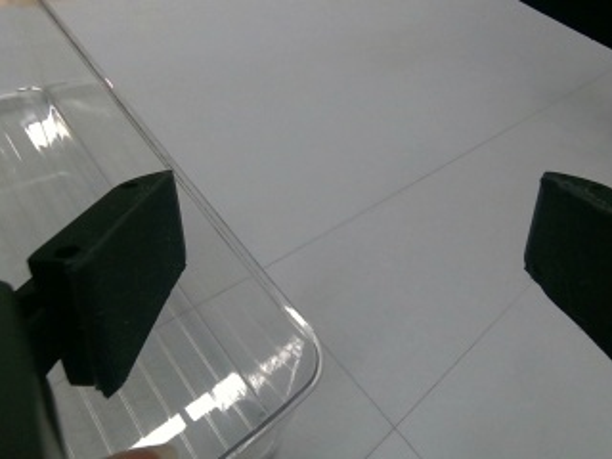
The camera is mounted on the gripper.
what is distance between pixel (528, 159) and pixel (572, 343)
I need it in millimeters.
Around 156 mm.

Who's closer to the camera, pixel (234, 85) or pixel (572, 343)?
Pixel (572, 343).

camera to pixel (607, 98) distance pls
I need it in millimeters.
Around 406 mm.

I want to know how far pixel (559, 203) is from the camera. I need it in millimeters.
Around 84 mm.

Pixel (547, 113) vs pixel (528, 159), which is nearer the lens?
Pixel (528, 159).

Does the gap between the lens and pixel (169, 224) exceed 40 mm? (Y/N)
Y.

